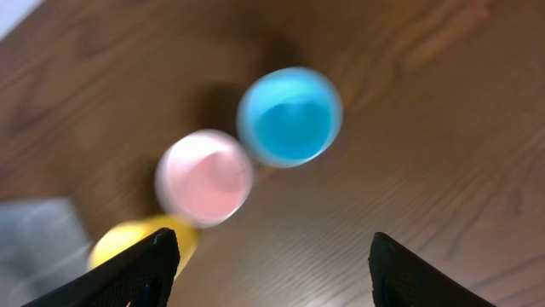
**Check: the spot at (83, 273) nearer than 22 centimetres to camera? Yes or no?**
No

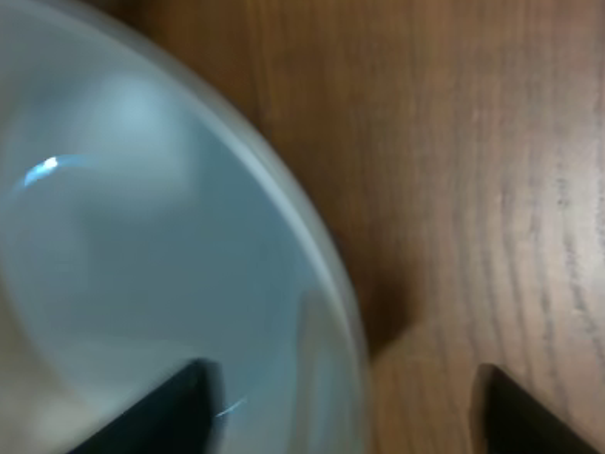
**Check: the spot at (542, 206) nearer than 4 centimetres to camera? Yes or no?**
No

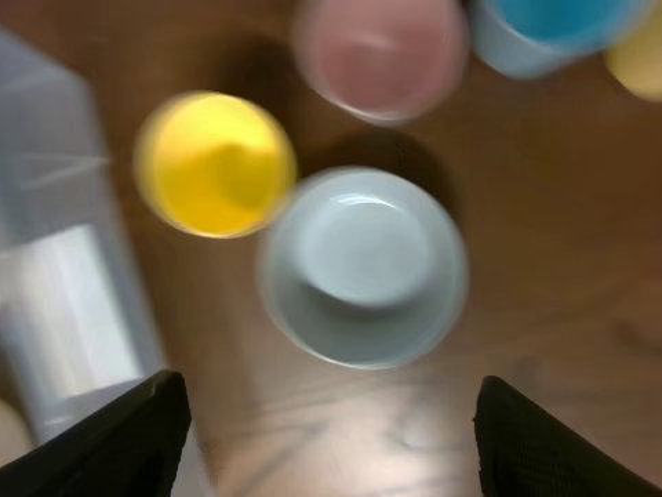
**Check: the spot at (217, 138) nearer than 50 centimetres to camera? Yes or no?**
Yes

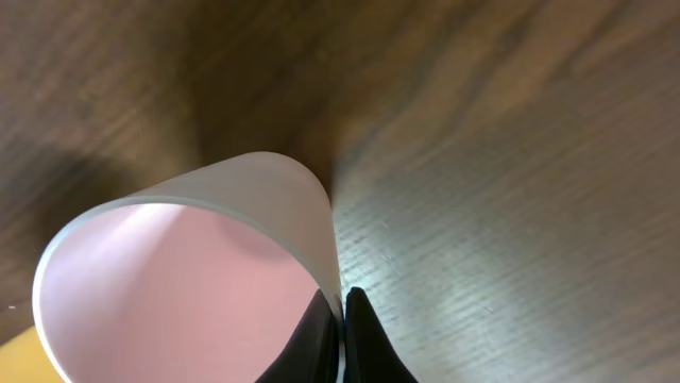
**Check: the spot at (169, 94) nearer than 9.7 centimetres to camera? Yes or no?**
No

